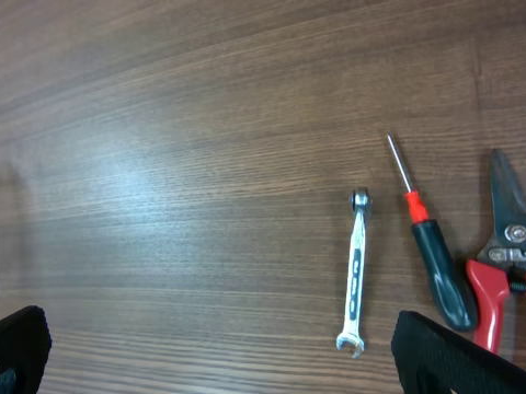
<question>From the tips of the fingers, how far forward along the approach axis is the red-and-black screwdriver? [cm] Roughly is fine.</question>
<answer>12 cm</answer>
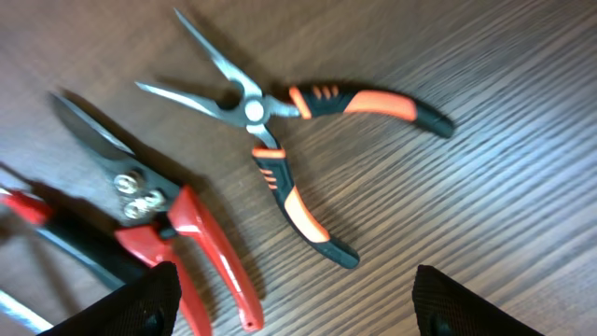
<question>From the tips of the fingers, how far forward along the approach axis is the red handle @ (191,218)? [cm] Roughly is fine.</question>
<answer>7 cm</answer>
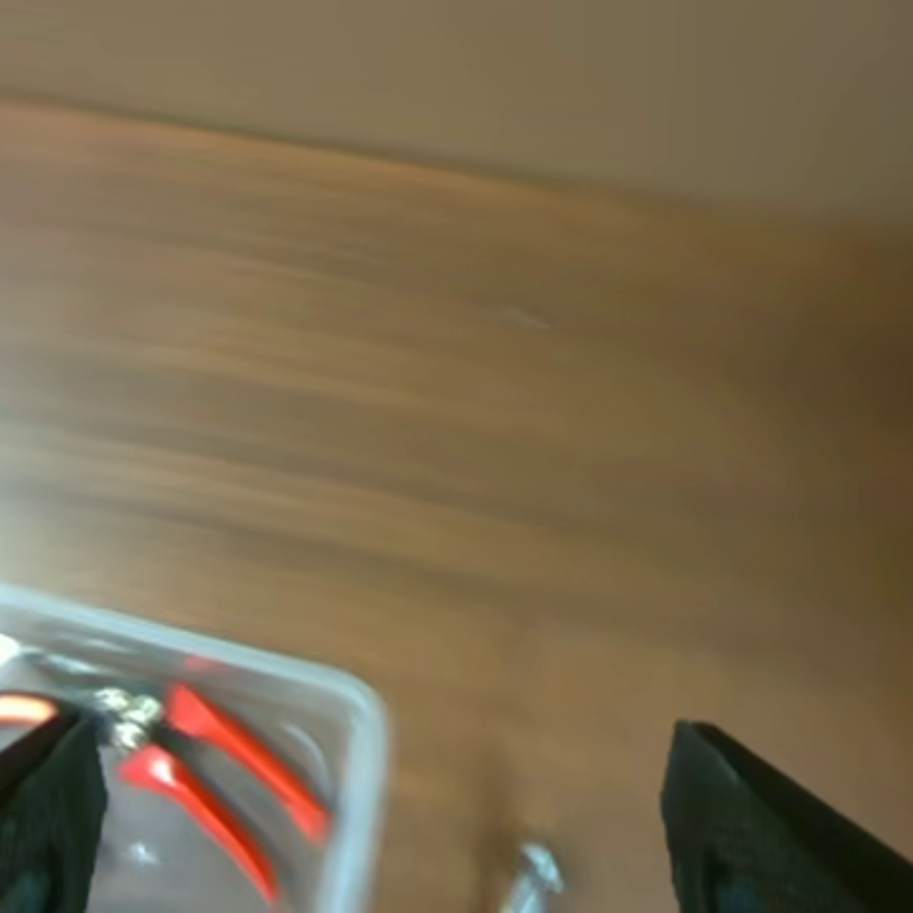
<question>From the tips of the fingers, how far forward along the approach axis is the red handle @ (199,718)? [cm] Roughly is fine.</question>
<answer>24 cm</answer>
